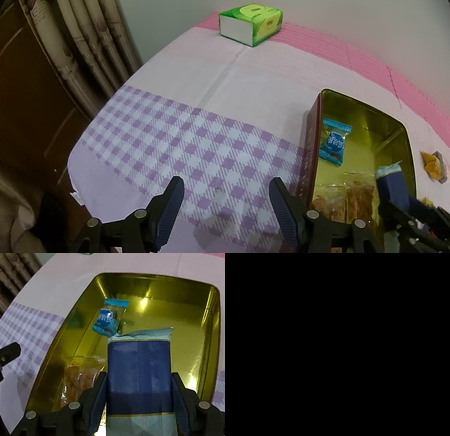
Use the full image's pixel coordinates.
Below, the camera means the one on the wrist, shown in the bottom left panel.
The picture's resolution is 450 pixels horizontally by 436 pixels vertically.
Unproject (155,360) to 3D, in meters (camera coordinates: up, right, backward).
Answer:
(-0.012, 0.032, -0.111)

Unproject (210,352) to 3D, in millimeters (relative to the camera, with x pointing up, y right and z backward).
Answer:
(-10, 107, -144)

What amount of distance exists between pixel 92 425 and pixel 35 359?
0.202m

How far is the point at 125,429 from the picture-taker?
91mm

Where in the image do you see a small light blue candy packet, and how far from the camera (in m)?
(107, 319), 0.197 m

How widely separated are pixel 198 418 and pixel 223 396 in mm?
101

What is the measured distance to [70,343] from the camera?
20.0 cm

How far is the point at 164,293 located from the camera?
0.638ft

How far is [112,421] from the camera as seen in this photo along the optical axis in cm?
9.5

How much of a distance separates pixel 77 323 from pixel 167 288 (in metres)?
0.130

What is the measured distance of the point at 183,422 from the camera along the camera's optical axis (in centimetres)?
7.1

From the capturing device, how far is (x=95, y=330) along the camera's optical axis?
0.714ft

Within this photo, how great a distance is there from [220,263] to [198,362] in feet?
0.724

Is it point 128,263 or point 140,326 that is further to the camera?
point 128,263

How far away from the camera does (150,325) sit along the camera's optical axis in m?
0.198

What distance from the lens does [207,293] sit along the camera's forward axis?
0.505 ft

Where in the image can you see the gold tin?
(213, 327)

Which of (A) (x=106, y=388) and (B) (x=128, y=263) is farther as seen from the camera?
(B) (x=128, y=263)

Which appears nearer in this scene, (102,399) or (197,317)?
(102,399)
